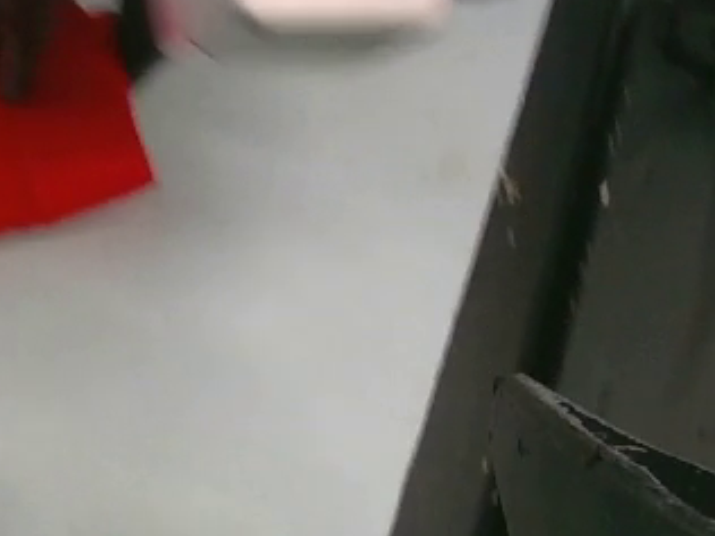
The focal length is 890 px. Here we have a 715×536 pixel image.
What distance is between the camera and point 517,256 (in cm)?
31.2

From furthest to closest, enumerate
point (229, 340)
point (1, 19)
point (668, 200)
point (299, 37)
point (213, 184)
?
point (668, 200) → point (213, 184) → point (229, 340) → point (1, 19) → point (299, 37)

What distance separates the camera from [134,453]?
249 millimetres

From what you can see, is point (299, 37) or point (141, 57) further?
point (141, 57)

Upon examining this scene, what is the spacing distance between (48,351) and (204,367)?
0.154ft

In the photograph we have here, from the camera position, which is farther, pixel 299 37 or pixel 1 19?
pixel 1 19

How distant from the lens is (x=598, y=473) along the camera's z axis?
108mm

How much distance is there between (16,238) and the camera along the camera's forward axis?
0.871ft

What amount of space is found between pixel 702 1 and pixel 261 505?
26.3 centimetres

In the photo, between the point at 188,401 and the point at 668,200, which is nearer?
the point at 188,401

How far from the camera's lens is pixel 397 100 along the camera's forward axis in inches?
12.68

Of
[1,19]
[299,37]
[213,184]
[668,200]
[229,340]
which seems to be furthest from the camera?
[668,200]

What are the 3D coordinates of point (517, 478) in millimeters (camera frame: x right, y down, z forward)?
(24, 32, 138)

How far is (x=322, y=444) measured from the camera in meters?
0.27

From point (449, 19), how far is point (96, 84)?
0.14 meters

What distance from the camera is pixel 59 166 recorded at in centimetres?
26.5

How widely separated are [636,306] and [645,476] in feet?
0.70

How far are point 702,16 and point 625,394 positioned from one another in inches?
6.35

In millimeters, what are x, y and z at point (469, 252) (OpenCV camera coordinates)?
(37, -5, 304)

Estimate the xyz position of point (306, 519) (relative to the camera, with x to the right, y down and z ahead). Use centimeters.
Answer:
(-1.5, 7.3, 25.5)

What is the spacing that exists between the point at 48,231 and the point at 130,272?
29 mm

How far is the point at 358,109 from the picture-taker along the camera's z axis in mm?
316

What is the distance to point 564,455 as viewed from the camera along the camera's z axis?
0.12 meters
